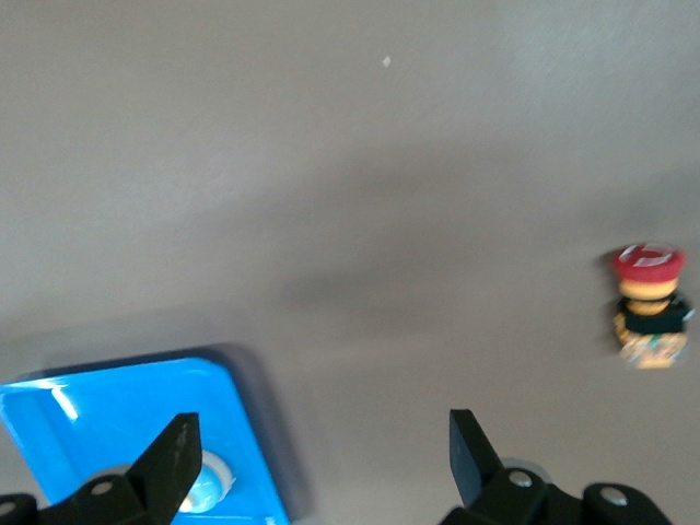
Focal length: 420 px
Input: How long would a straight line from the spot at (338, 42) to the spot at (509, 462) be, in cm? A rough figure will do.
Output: approx. 36 cm
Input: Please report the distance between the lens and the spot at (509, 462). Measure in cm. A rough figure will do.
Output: approx. 36 cm
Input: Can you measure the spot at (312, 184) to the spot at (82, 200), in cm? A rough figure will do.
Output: approx. 23 cm
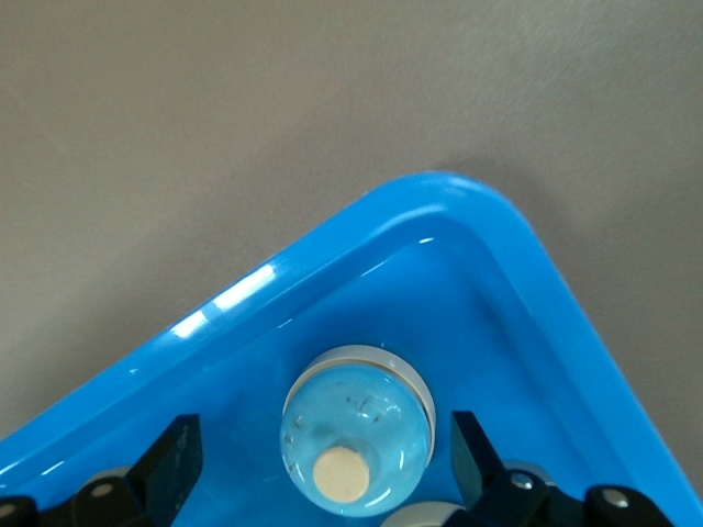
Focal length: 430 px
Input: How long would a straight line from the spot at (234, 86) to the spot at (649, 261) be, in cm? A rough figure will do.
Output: approx. 18 cm
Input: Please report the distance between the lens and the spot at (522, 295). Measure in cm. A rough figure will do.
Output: approx. 14 cm
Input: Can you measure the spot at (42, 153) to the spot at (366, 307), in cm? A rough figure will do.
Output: approx. 17 cm
